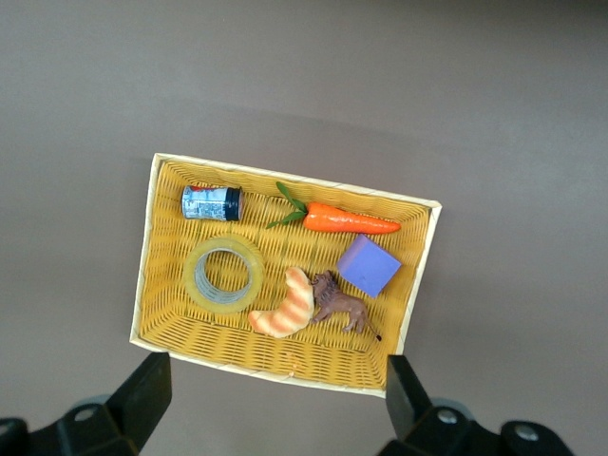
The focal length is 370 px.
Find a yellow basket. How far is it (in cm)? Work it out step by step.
Pixel: (321, 356)
Opposite edges: (142, 252), (413, 301)
Size in pixels = √((413 − 142)² + (301 − 252)²) = 275 px
Real size ≈ 37.7 cm
Depth = focal length × real size / size in pixels = 370 × 37.7 / 275 = 50.7 cm
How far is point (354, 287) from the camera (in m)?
0.554
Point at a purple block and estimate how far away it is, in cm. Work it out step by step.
Pixel: (366, 266)
Opposite edges: (347, 251), (387, 282)
Size in pixels = √((387 − 347)² + (282 − 251)²) = 51 px
Real size ≈ 7.0 cm
Depth = focal length × real size / size in pixels = 370 × 7.0 / 51 = 50.8 cm
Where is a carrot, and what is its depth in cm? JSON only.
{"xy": [321, 218], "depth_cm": 51.6}
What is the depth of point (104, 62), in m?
0.529
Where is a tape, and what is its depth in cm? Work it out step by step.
Pixel: (214, 299)
Opposite edges: (183, 273), (262, 273)
Size in pixels = 262 − 183 = 79 px
Real size ≈ 11.1 cm
Depth = focal length × real size / size in pixels = 370 × 11.1 / 79 = 52.0 cm
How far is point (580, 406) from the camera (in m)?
0.586
